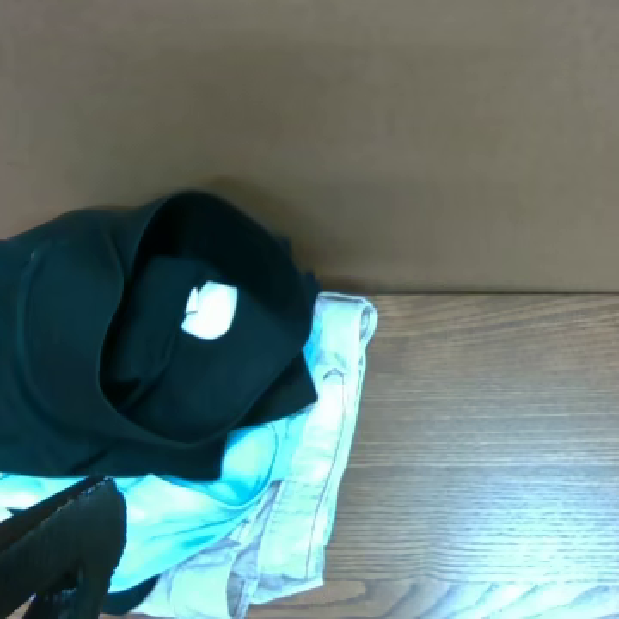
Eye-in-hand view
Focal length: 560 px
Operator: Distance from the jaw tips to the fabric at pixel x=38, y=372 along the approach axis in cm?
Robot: around 16 centimetres
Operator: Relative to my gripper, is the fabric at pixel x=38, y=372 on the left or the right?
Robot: left
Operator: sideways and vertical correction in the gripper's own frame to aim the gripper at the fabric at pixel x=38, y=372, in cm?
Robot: left 17 centimetres and down 7 centimetres
